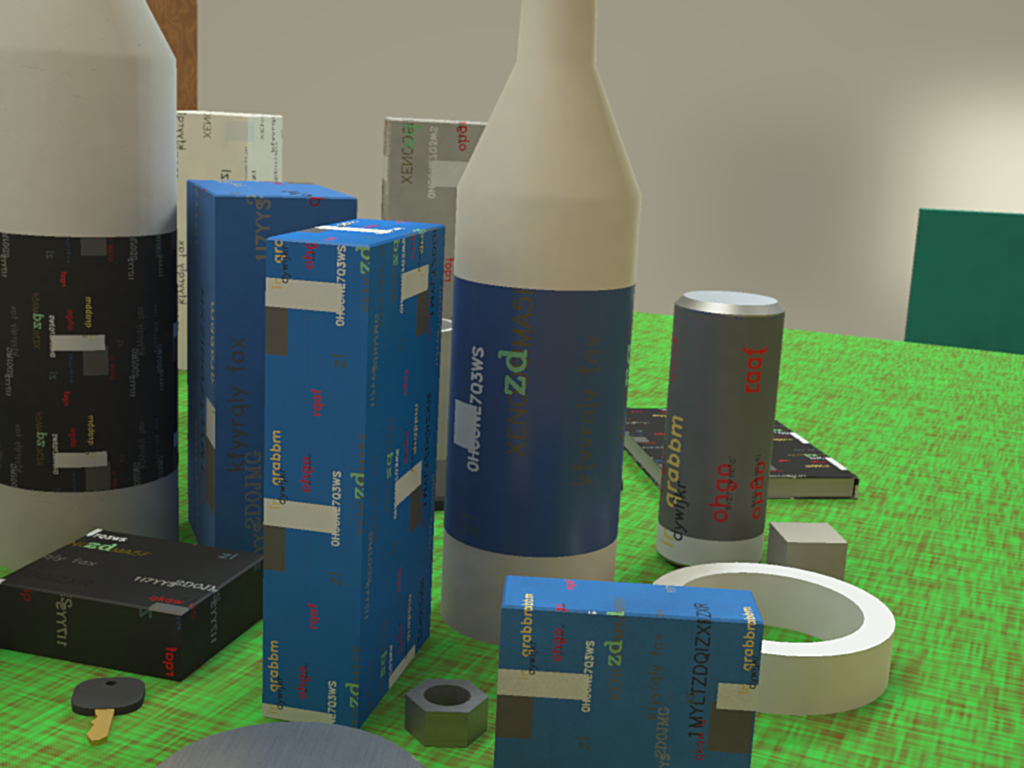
Find the distance between the key located at [106, 703] and the camera. In cm, please. 45.9
Has point [10, 267] got more than 32 cm of space between it and the camera? Yes.
distance from camera to point [100, 153]? In cm, please. 54.9
Give me the depth of the can located at [719, 427]. In cm, please. 60.6
